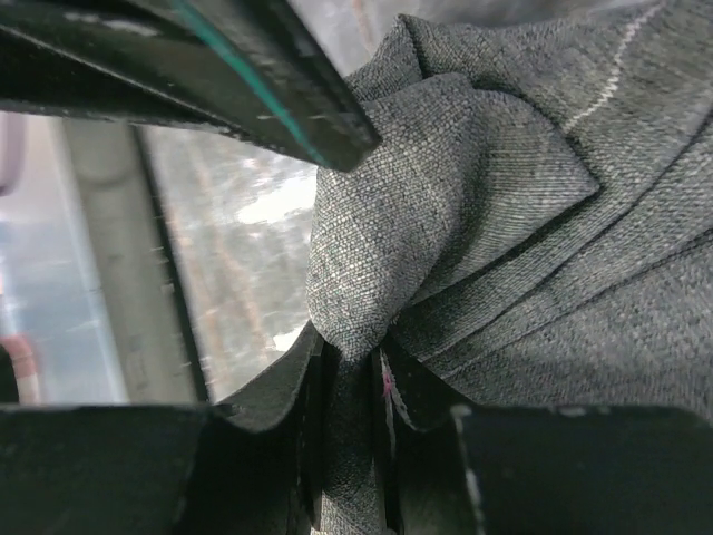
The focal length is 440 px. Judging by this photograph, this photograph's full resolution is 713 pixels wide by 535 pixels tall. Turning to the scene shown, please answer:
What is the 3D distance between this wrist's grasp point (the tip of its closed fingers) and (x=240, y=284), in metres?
0.085

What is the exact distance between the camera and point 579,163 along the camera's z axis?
0.097 metres

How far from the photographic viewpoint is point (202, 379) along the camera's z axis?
0.258 m

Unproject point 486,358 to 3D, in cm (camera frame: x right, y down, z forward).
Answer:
(3.8, 2.6, 12.6)

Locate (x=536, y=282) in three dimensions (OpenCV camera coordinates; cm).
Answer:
(4.7, 0.4, 11.2)

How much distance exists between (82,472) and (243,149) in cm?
17.8

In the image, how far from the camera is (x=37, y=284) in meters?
0.463

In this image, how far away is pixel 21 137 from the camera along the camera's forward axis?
409mm

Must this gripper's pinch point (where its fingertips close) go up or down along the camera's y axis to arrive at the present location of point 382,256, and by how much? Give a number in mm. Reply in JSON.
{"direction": "up", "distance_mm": 24}

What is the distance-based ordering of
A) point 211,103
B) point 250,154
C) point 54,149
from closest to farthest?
1. point 211,103
2. point 250,154
3. point 54,149

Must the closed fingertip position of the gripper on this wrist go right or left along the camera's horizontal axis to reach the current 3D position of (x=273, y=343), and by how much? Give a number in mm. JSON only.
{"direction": "left", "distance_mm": 36}

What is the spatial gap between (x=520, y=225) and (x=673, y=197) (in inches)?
1.24

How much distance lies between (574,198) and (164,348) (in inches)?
10.19

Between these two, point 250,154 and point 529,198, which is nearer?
point 529,198

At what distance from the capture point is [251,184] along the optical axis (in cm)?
19.3

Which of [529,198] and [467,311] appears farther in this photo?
[467,311]

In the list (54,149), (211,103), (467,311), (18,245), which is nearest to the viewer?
(211,103)

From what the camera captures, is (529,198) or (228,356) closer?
(529,198)

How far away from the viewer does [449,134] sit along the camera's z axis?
9.9 centimetres

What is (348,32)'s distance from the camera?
144mm

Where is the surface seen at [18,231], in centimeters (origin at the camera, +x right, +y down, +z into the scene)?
(-37.3, -4.1, 47.7)

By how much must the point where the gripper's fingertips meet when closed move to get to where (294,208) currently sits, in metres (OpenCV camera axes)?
(-0.022, -0.045, 0.028)

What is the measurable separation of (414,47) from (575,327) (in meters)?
0.087

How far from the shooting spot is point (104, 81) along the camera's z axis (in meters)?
0.073

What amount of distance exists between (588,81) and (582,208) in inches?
1.11

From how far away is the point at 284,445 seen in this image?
0.072m
